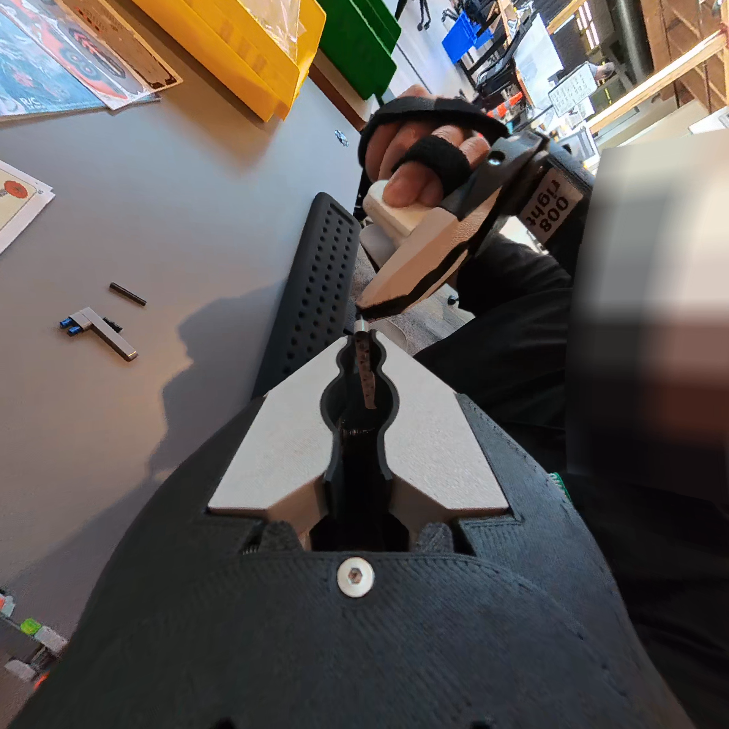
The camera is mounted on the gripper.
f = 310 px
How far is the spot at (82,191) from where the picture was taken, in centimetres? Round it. 29 centimetres.
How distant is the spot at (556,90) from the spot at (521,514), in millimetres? 4211 millimetres.
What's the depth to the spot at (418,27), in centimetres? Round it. 372 centimetres.
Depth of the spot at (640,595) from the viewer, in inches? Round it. 9 inches.
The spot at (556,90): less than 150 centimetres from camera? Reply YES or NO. NO.
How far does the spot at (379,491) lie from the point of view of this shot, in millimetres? 389 millimetres.
